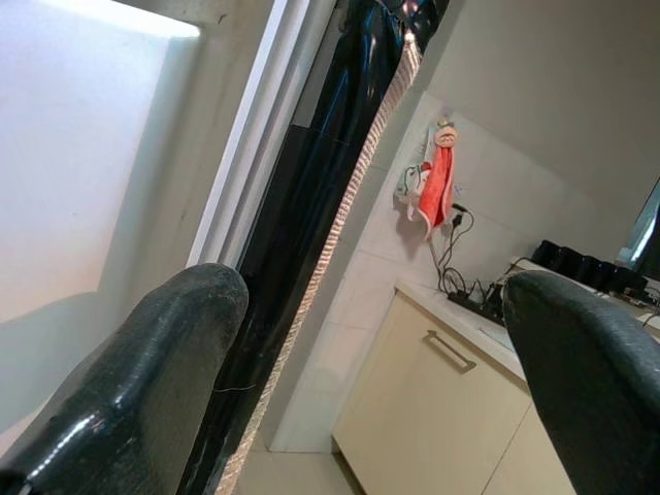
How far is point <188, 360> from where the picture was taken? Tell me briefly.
That's 0.071 meters.

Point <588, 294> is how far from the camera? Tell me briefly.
0.082 meters, roughly.

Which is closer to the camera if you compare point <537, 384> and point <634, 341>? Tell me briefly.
Point <634, 341> is closer to the camera.

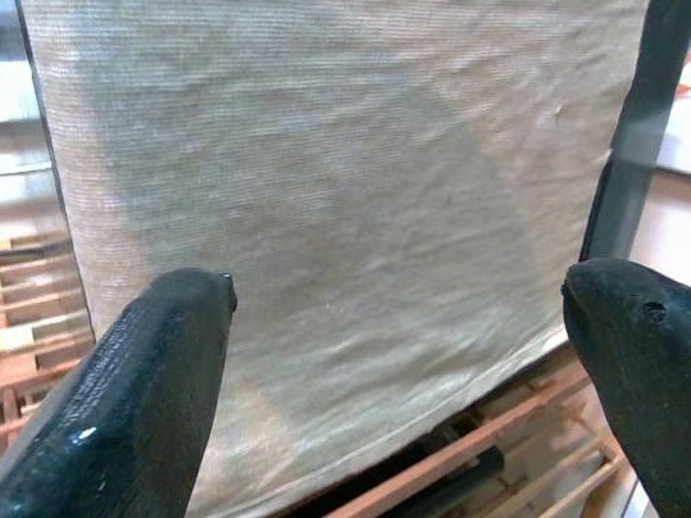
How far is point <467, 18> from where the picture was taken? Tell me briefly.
That's 0.221 meters.

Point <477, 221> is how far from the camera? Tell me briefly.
0.277 meters, roughly.

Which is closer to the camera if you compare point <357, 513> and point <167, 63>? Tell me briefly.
Point <167, 63> is closer to the camera.

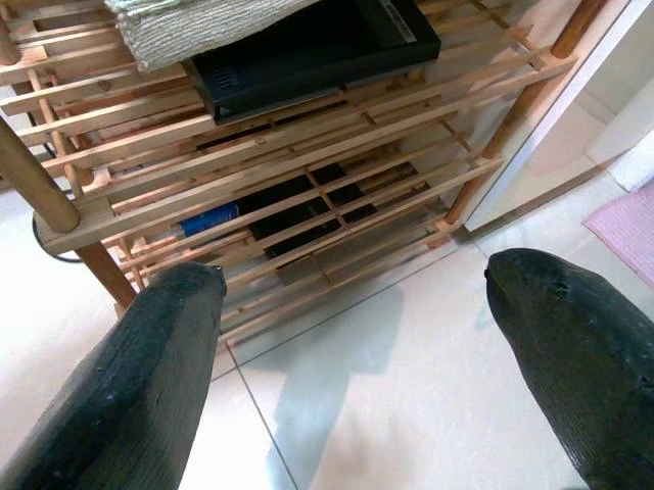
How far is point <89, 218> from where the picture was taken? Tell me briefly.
That's 0.316 meters.

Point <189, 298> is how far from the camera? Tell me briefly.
0.075 meters, roughly.

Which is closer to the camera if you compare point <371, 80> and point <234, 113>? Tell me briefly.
Point <234, 113> is closer to the camera.

